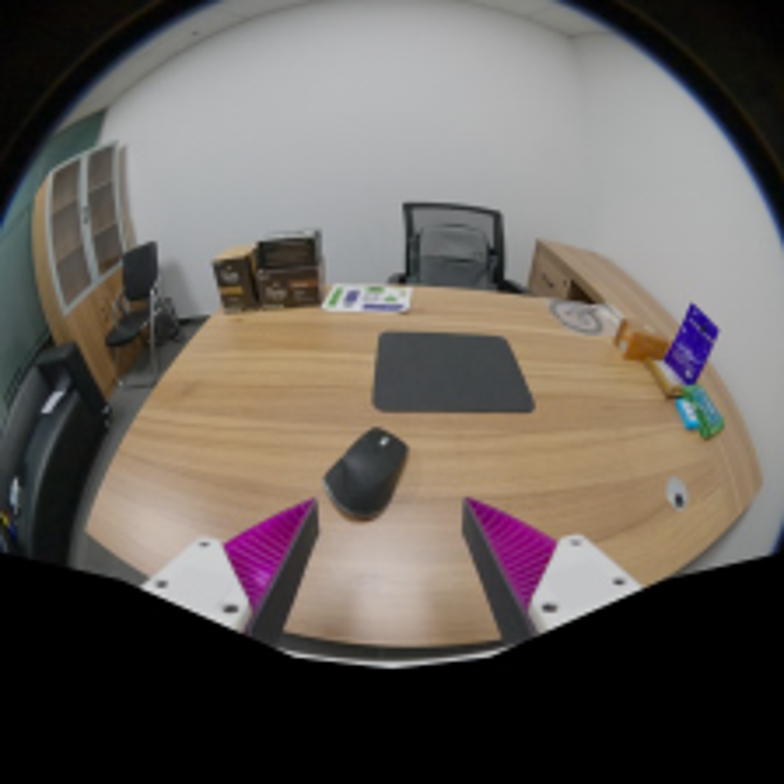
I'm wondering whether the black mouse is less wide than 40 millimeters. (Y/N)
N
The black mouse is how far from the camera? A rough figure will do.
The black mouse lies at roughly 319 millimeters from the camera.
